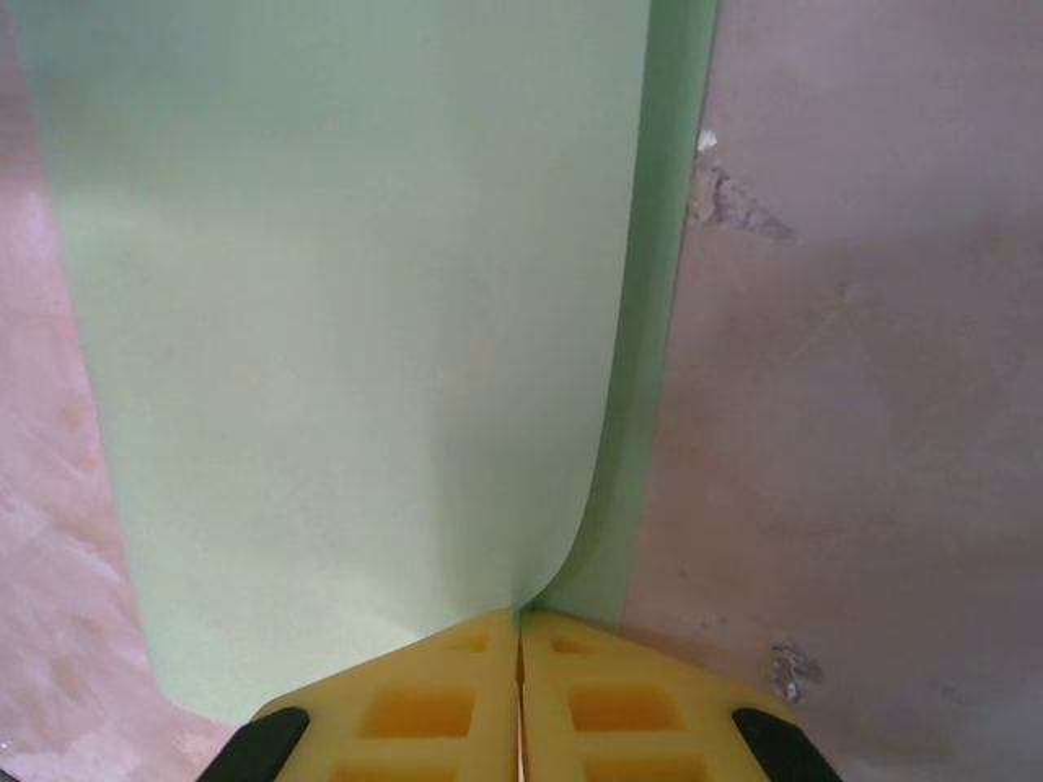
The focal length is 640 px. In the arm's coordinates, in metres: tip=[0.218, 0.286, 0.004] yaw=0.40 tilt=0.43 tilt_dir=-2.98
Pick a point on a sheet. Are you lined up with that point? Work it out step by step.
Sheet: at (359, 328)
Going straight down, the gripper lands at: (526, 639)
Offset right in the picture ≈ -0.022 m
Offset up in the picture ≈ 0.045 m
Picture right, in the arm's axes = (cos(yaw), sin(yaw)) = (cos(0.40), sin(0.40)) = (0.921, 0.389)
Picture up, in the arm's axes = (-sin(yaw), cos(yaw)) = (-0.389, 0.921)
Move = offset right · picture right + offset up · picture up = -0.022 · (0.921, 0.389) + 0.045 · (-0.389, 0.921) = (-0.038, 0.033) m
Target = tip + move = (0.218, 0.286) + (-0.038, 0.033) = (0.180, 0.319) m
Length of the move = √((-0.038)² + 0.033²) = 0.050 m
Lined up (within 0.02 m)? 0.050 ≥ 0.02, so no
